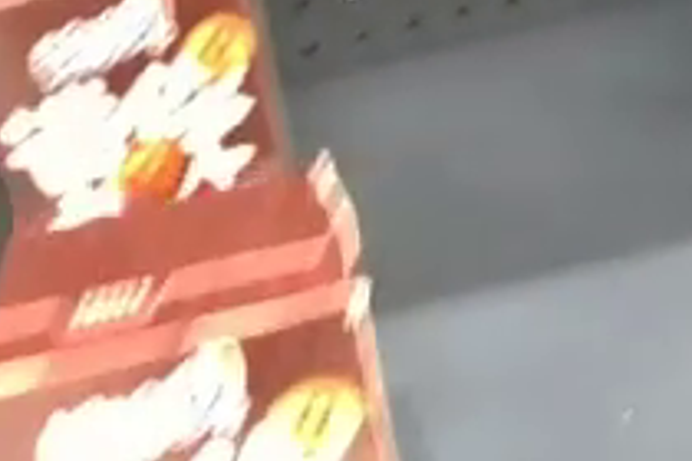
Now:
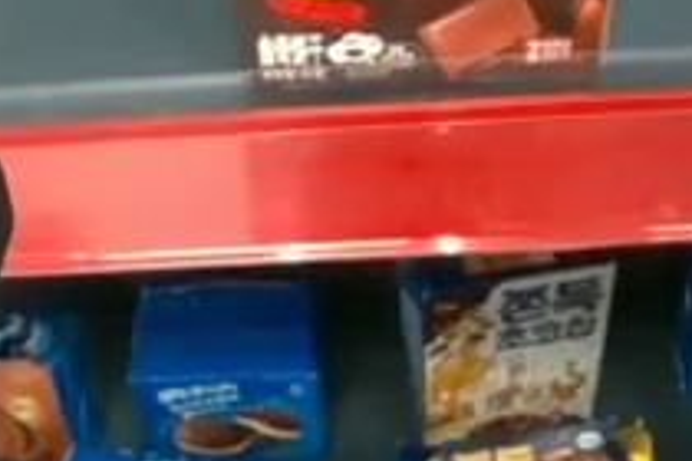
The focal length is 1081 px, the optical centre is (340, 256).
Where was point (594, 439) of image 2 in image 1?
out of view
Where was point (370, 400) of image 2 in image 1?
out of view
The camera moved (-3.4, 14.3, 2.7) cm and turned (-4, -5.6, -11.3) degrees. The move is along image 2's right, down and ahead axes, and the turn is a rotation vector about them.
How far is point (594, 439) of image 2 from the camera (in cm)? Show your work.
In image 1: out of view, so can't triangulate
Depth by eye ≈ 48.3 cm
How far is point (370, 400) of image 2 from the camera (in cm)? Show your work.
In image 1: out of view, so can't triangulate
Depth by eye ≈ 66.7 cm
